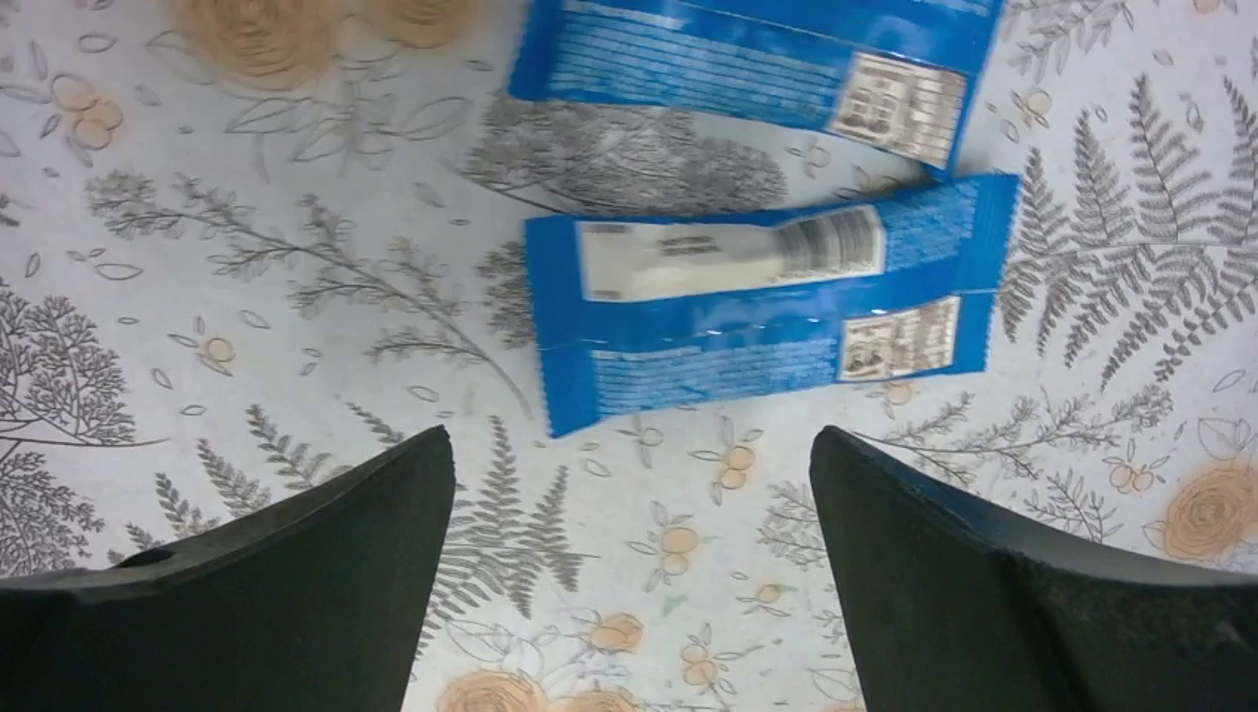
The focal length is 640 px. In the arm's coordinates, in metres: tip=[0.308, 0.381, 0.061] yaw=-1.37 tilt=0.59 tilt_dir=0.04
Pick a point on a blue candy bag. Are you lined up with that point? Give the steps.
Blue candy bag: at (858, 70)
Where the gripper would land: (618, 384)
Error right in the picture ≈ 0.060 m
Error up in the picture ≈ 0.085 m
Picture right, in the arm's axes = (cos(yaw), sin(yaw)) = (cos(-1.37), sin(-1.37)) = (0.199, -0.980)
Picture up, in the arm's axes = (-sin(yaw), cos(yaw)) = (0.980, 0.199)
Move = error right × picture right + error up × picture up = 0.060 × (0.199, -0.980) + 0.085 × (0.980, 0.199) = (0.095, -0.042) m
Goal = tip + move = (0.308, 0.381) + (0.095, -0.042) = (0.403, 0.339) m
Distance to move = √(0.095² + (-0.042)²) = 0.104 m
Lined up (within 0.02 m)? 0.104 ≥ 0.02, so no
